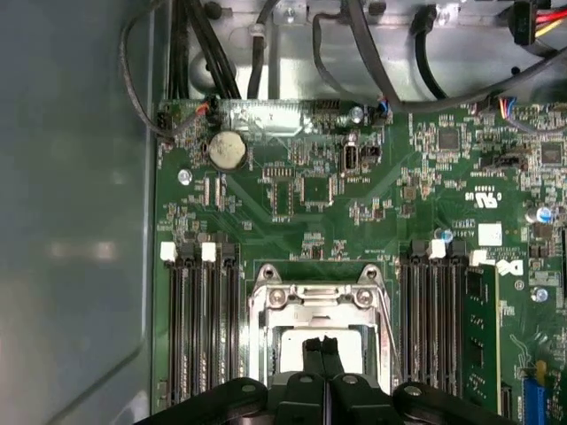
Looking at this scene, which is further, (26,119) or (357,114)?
(357,114)

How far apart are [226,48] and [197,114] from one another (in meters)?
0.066

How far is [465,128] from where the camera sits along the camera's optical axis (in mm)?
195

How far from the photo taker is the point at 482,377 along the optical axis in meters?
0.167

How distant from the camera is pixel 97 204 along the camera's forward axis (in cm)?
13.8

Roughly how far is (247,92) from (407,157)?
101mm

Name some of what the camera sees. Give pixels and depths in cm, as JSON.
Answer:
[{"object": "cover", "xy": [319, 302], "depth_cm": 18.4}, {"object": "chip", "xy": [291, 354], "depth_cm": 17.9}]

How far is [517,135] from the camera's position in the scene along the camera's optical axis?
0.195 metres

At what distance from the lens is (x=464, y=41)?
0.211m

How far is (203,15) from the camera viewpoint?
201mm

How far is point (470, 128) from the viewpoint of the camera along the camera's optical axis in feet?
0.640

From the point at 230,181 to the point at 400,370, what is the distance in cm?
13.7

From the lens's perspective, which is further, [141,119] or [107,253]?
[141,119]

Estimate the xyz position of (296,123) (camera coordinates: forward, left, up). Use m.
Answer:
(0.195, -0.008, 0.053)

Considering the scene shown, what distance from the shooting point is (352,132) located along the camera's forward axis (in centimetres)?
18.3

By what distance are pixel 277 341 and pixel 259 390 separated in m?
0.083

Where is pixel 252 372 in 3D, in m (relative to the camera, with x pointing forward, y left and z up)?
(0.187, 0.015, -0.082)

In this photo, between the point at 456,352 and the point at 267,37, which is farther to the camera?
the point at 267,37
